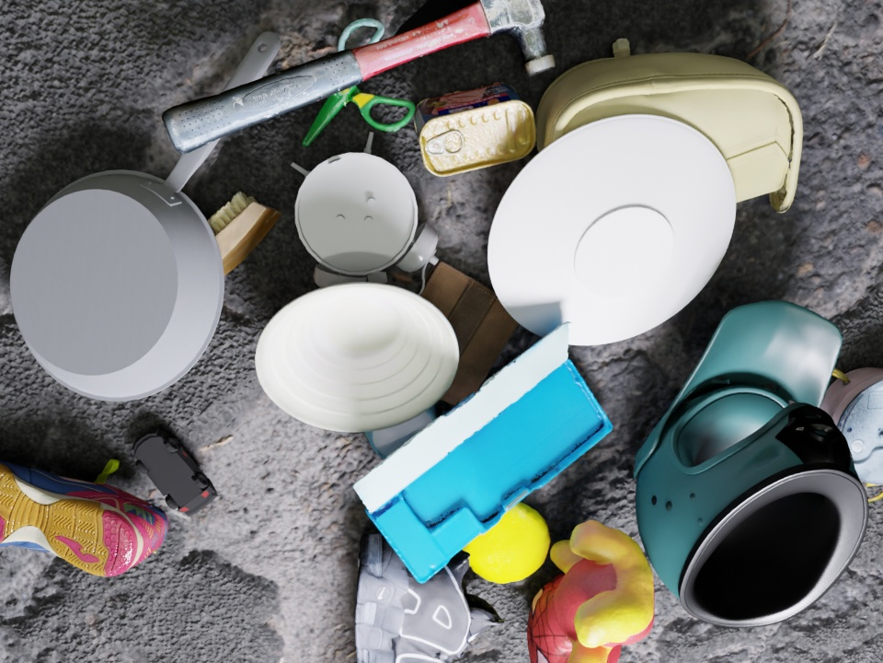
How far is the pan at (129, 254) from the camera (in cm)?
71.7
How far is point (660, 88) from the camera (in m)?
0.715
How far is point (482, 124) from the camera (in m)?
0.707
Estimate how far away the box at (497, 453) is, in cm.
79.2
